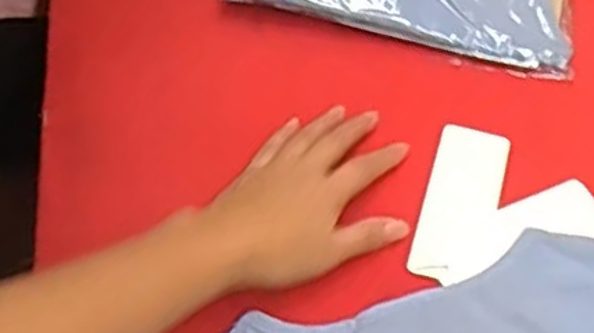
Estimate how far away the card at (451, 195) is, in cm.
56.8
